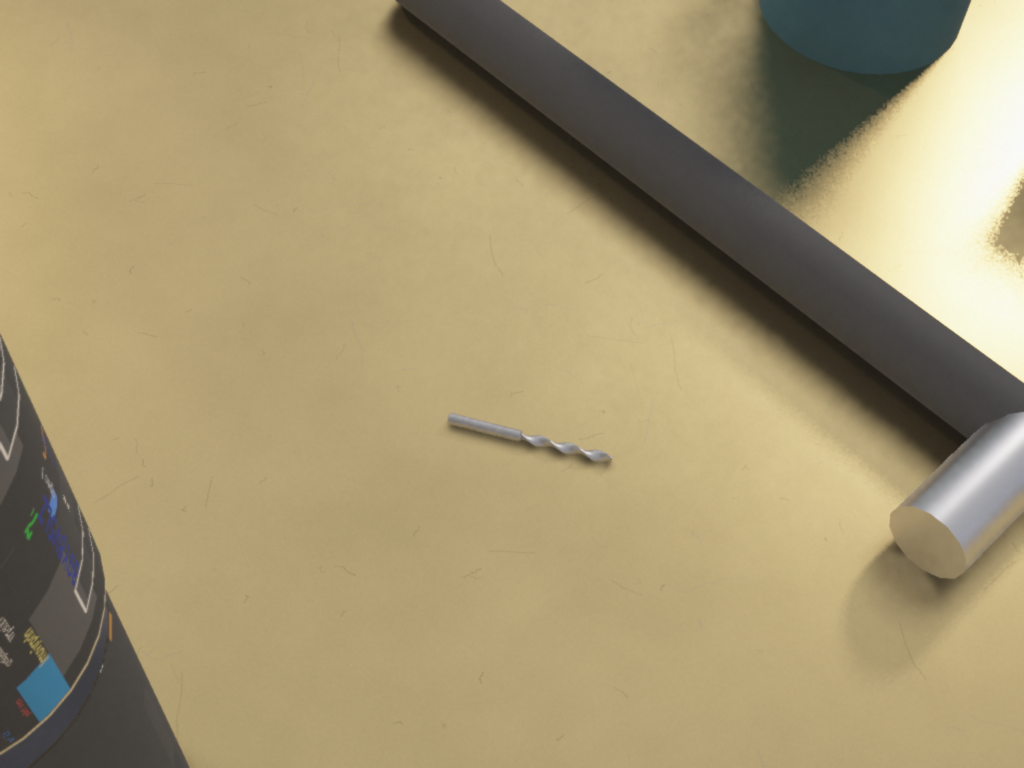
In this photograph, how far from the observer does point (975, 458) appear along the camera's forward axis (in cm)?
40.7

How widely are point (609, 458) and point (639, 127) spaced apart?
0.128 meters

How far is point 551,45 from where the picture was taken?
0.505m

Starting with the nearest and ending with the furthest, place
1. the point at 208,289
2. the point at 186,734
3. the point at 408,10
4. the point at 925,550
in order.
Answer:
the point at 186,734
the point at 925,550
the point at 208,289
the point at 408,10

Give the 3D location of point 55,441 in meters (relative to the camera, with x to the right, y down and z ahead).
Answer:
(-0.144, 0.018, 0.429)

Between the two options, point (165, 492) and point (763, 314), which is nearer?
point (165, 492)

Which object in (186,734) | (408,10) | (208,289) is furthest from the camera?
(408,10)

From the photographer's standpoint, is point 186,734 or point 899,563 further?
point 899,563

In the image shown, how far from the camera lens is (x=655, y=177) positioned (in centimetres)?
47.9

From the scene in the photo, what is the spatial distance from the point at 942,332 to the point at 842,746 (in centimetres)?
13.7

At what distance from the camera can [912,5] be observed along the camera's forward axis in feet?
1.680

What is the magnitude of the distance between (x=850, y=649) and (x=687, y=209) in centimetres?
16.3

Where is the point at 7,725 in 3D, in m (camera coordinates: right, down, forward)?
(-0.088, 0.060, 0.238)

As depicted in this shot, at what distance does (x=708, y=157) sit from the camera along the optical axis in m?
0.476

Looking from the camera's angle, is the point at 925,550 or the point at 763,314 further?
the point at 763,314

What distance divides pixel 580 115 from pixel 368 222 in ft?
0.283

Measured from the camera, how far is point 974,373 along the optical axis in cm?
42.5

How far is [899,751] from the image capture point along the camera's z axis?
1.248 feet

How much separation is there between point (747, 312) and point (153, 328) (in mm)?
202

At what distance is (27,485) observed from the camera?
8.42 inches

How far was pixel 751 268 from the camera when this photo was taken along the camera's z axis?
0.466 metres

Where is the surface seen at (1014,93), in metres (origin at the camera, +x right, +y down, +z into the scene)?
(0.198, -0.115, 0.536)
